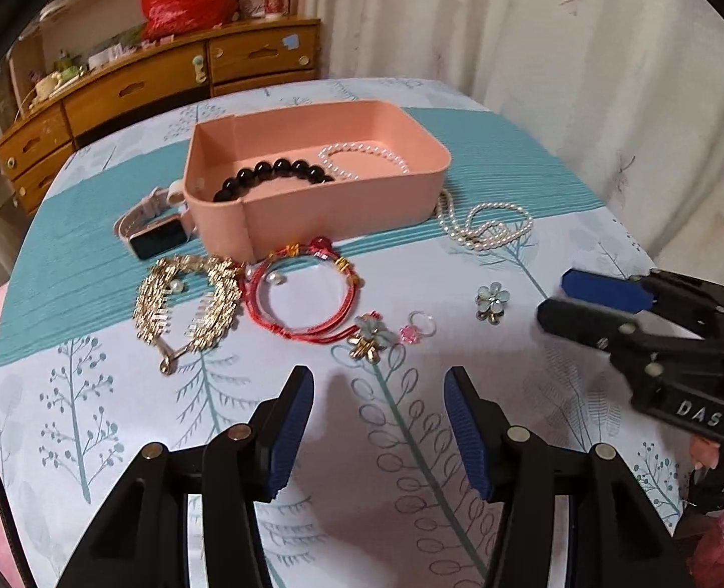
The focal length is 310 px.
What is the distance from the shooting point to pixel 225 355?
0.481 feet

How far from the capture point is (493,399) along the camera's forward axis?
0.472ft

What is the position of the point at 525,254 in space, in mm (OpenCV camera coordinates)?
(123, -30, 207)

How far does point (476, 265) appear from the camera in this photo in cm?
19.5

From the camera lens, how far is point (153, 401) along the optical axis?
12.6 centimetres

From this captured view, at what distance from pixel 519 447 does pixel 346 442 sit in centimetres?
8.4

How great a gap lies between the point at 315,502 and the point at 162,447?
0.075m

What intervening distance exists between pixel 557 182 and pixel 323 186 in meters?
0.286

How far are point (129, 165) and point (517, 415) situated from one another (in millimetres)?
411

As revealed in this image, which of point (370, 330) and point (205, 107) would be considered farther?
point (205, 107)

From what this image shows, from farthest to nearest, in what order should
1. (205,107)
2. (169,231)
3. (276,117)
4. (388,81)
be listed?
(388,81)
(205,107)
(276,117)
(169,231)

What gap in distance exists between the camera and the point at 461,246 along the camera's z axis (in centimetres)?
20.5

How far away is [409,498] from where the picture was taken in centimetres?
11.4

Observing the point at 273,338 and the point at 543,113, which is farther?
the point at 543,113

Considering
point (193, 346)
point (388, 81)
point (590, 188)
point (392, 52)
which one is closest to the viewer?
point (193, 346)

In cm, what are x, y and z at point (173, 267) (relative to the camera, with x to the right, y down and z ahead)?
(-11.6, -1.6, 16.4)

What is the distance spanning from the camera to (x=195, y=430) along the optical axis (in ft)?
0.403

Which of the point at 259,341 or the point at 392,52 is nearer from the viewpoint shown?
the point at 259,341

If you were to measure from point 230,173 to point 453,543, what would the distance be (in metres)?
0.293

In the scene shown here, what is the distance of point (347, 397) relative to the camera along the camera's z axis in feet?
0.462

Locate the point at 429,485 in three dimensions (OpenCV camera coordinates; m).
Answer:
(0.030, 0.087, 0.118)

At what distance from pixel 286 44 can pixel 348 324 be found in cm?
94.8

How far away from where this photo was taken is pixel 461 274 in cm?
19.0
